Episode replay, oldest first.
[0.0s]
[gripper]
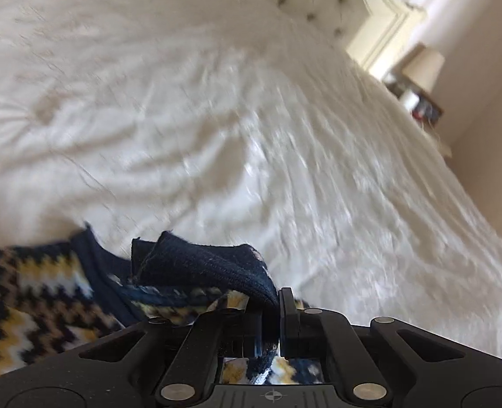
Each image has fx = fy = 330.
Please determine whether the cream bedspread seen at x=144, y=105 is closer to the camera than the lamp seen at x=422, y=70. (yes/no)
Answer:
Yes
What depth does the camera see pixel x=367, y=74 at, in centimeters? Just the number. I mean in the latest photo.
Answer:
119.9
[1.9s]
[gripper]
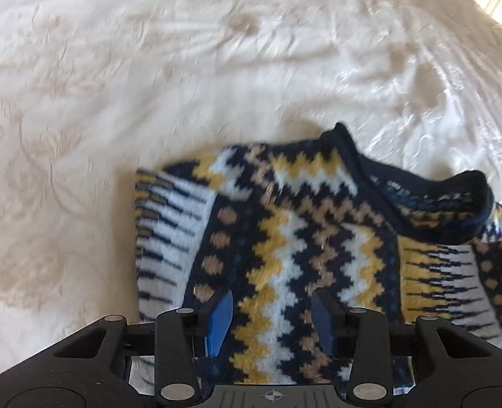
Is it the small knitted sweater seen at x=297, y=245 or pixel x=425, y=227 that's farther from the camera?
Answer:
pixel x=425, y=227
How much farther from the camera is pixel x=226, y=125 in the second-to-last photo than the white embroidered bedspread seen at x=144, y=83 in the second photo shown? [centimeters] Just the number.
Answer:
24.1
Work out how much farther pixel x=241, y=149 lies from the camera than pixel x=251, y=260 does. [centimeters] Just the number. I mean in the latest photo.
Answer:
4.4
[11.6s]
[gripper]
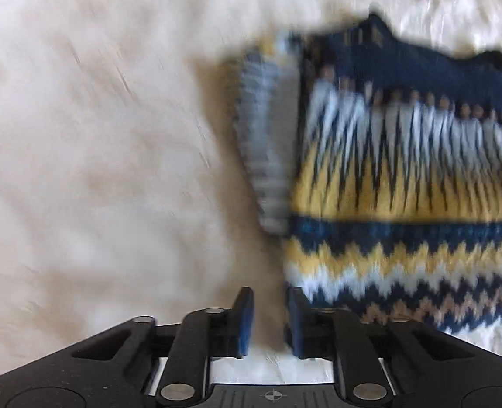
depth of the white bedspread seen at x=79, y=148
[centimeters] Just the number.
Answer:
20.7
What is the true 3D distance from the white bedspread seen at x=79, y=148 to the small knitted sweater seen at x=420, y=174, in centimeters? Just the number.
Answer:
23.8
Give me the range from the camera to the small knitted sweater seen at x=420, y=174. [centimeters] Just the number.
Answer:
20.2
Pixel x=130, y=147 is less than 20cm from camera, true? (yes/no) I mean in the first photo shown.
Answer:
No
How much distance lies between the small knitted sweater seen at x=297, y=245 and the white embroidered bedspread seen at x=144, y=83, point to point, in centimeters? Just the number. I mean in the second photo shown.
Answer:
19.6
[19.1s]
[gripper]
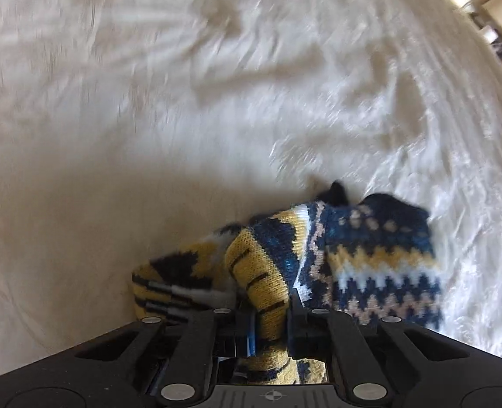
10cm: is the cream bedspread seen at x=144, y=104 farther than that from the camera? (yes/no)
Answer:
Yes
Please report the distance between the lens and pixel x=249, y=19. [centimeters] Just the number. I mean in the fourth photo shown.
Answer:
30.7
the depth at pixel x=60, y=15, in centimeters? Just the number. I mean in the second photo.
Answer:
34.1
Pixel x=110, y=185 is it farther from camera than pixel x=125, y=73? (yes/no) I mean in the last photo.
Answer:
No
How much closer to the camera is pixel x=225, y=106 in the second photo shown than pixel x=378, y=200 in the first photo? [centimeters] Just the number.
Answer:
30.2
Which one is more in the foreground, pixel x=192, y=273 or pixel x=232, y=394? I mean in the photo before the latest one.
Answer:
pixel x=232, y=394
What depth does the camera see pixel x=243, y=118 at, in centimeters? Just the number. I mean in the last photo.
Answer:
24.3
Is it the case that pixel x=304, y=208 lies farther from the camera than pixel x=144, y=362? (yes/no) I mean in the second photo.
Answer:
Yes
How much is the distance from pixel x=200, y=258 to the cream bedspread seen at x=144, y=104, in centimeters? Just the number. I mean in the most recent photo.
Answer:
11.4
